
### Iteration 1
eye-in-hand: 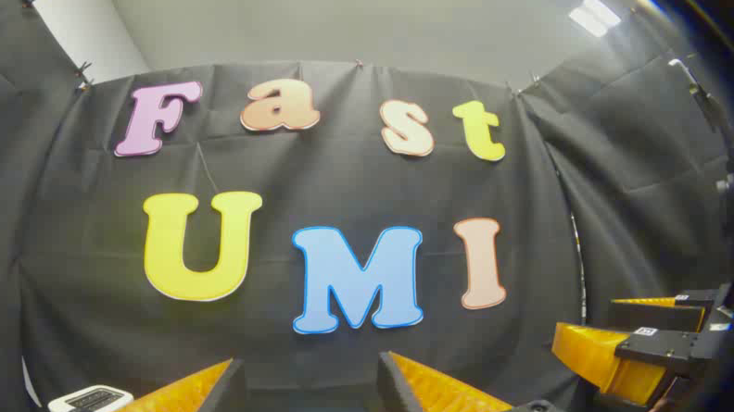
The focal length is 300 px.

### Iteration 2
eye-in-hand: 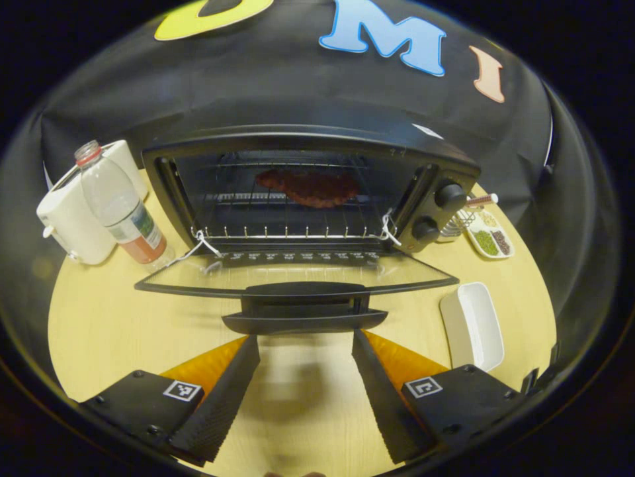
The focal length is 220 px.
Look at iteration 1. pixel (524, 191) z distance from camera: 99.2 cm
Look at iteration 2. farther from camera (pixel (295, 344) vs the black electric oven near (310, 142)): pixel (295, 344)
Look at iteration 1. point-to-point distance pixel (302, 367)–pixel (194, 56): 267.8 cm
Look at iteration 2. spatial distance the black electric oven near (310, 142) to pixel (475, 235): 36.5 cm
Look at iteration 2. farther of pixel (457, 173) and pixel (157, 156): pixel (457, 173)
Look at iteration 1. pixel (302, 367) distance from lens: 65.6 cm
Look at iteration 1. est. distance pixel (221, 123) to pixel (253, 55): 174.6 cm
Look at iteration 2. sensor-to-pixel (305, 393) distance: 15.9 cm
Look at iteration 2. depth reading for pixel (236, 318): 11.7 cm
